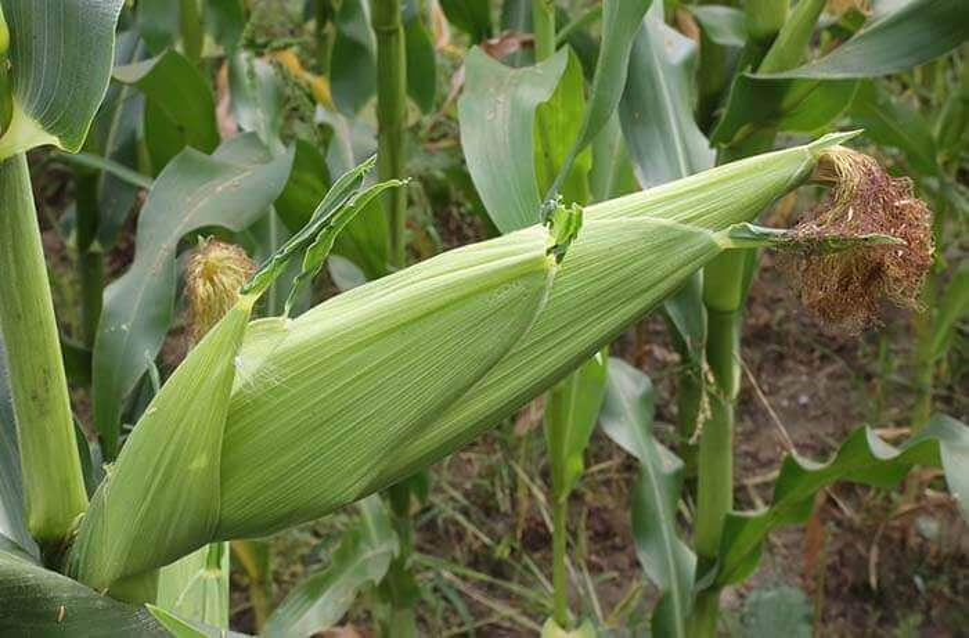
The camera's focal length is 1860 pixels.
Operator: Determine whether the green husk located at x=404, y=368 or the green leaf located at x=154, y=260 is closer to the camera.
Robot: Closer: the green husk
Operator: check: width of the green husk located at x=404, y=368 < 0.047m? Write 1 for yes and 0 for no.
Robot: 0
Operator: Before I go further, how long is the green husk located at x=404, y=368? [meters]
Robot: I'd put the green husk located at x=404, y=368 at 0.288m.
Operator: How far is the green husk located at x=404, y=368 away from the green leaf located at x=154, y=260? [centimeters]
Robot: Straight line: 44.8cm.
